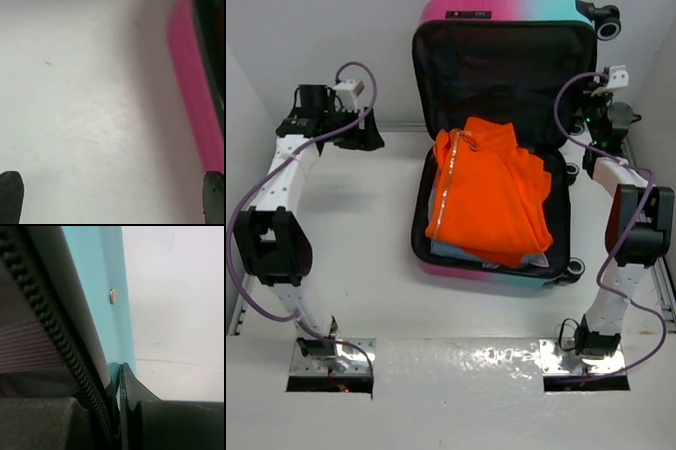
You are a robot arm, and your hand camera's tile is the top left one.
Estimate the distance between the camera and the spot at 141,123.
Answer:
15 inches
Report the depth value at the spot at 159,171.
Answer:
15 inches
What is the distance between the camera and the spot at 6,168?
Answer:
14 inches
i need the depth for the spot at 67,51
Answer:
15 inches
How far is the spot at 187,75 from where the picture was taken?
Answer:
14 inches
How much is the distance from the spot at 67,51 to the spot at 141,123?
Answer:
4 inches
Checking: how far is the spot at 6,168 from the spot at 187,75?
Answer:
7 inches
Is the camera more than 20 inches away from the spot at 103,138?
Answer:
no
